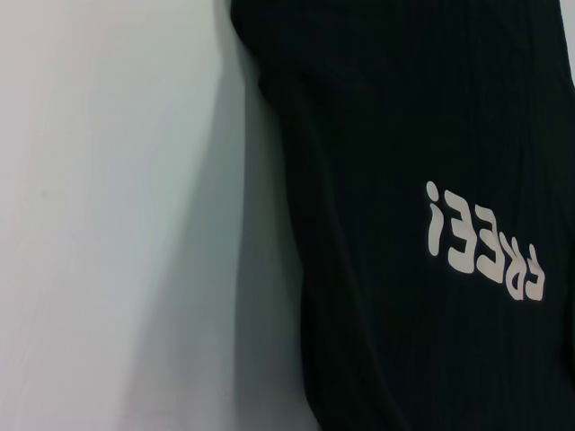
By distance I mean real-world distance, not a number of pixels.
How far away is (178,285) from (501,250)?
270 millimetres

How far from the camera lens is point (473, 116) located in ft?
1.339

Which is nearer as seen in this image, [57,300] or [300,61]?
[57,300]

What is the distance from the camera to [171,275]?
19.4cm

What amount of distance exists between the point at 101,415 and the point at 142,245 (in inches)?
2.17

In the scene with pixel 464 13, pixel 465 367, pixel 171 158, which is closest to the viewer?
pixel 171 158

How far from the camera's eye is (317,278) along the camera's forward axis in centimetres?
22.7

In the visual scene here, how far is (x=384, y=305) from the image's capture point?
275 mm

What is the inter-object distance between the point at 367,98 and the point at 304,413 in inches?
6.76

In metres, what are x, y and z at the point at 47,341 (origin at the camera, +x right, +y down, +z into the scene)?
(-0.067, 0.036, 0.159)

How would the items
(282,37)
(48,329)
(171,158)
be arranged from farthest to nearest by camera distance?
(282,37) → (171,158) → (48,329)

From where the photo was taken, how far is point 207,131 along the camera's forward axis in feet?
0.729

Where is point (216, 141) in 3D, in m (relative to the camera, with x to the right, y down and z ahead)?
(-0.027, -0.032, 0.224)

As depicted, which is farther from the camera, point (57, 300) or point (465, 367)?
point (465, 367)

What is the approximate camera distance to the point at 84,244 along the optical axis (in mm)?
174

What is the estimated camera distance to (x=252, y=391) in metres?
0.209

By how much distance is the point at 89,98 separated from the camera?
7.37 inches

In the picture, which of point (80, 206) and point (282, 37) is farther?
point (282, 37)

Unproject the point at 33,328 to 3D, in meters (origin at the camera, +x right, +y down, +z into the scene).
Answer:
(-0.070, 0.031, 0.157)

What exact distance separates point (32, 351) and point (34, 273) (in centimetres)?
2.2

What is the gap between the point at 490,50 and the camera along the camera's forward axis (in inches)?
18.13

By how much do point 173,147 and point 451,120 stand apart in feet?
0.781

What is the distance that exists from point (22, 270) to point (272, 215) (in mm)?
108
